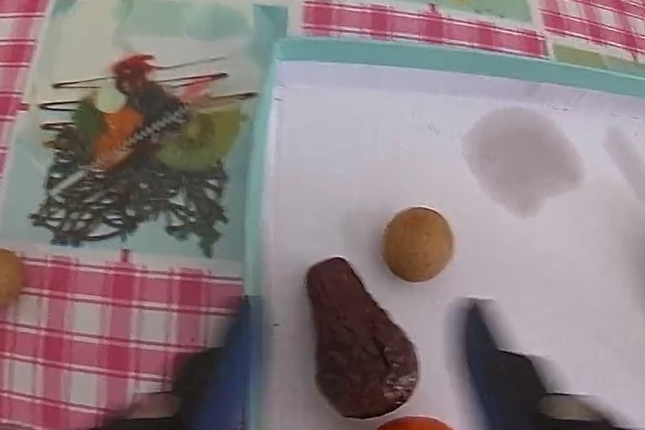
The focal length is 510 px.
<question>How wide is the round brown fruit at pixel [417, 240] from the gripper's point of view in cm? Reply in plain English.</question>
<answer>It's about 2.5 centimetres across.</answer>
<question>What is the distance between the camera and the white tray at pixel [361, 134] in cm? Reply in plain English.</question>
<answer>Close to 20.4 centimetres.</answer>
<question>Estimate how far the white tray at pixel [361, 134] lies from the round brown fruit at pixel [417, 240] in the physical scene. Measure in cm. Reply in plain English.</question>
<answer>About 5.3 centimetres, straight-line.</answer>
